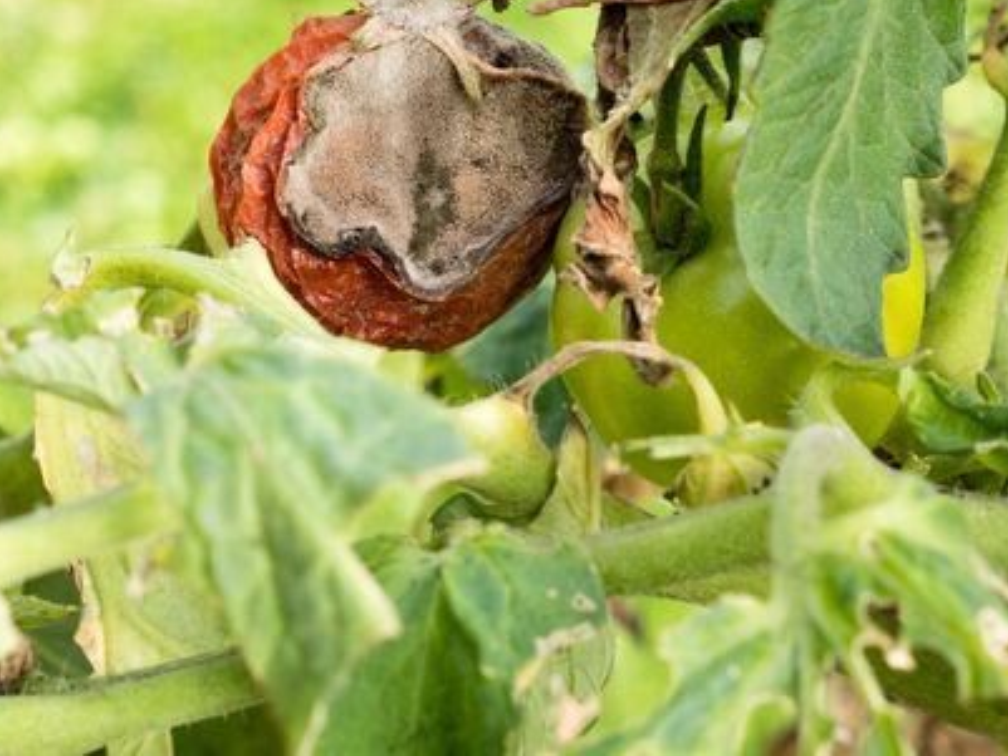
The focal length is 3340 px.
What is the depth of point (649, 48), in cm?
48.1
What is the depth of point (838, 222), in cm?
44.7
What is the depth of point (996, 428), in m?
0.454
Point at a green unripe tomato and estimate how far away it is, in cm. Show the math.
Pixel: (717, 335)
Edge pixels: (556, 345), (918, 315)
Span in pixels = sqrt((918 - 556)^2 + (345 - 315)^2) = 363 px
Actual span: about 5.2 cm
Depth = focal length * actual span / span in pixels = 3340 * 5.2 / 363 = 47.8 cm
